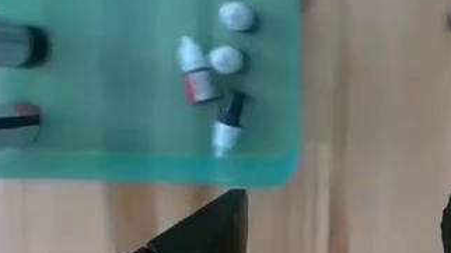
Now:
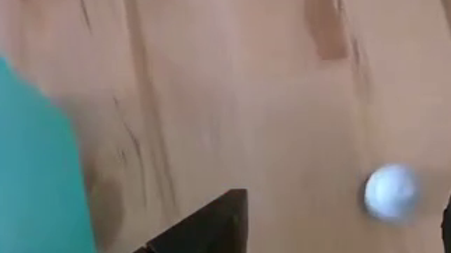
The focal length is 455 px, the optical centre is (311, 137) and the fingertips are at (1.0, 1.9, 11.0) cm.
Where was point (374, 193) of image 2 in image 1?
out of view
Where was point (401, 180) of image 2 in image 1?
out of view
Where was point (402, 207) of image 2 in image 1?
out of view
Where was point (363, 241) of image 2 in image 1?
[442, 44]
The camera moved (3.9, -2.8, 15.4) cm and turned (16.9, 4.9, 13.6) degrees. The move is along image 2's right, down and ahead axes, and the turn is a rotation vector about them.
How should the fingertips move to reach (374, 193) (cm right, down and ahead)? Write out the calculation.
In image 1: out of view, so can't triangulate
Depth: about 14.5 cm
Right of the camera = (x - centre x) * depth / focal length = (374 - 311) * 14.5 / 455 = 2.0 cm
Down from the camera = (y - centre y) * depth / focal length = (193 - 137) * 14.5 / 455 = 1.8 cm
From the fingertips = (right, down, depth) - fingertips = (2.0, 1.8, 14.5) - (1.0, 1.9, 11.0) = (1.0, -0.1, 3.5) cm
Between the fingers? no
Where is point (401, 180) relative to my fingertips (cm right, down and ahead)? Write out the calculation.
In image 1: out of view, so can't triangulate
Depth: about 14.6 cm
Right of the camera = (x - centre x) * depth / focal length = (401 - 311) * 14.6 / 455 = 2.9 cm
Down from the camera = (y - centre y) * depth / focal length = (180 - 137) * 14.6 / 455 = 1.4 cm
From the fingertips = (right, down, depth) - fingertips = (2.9, 1.4, 14.6) - (1.0, 1.9, 11.0) = (1.9, -0.5, 3.6) cm
Between the fingers? no
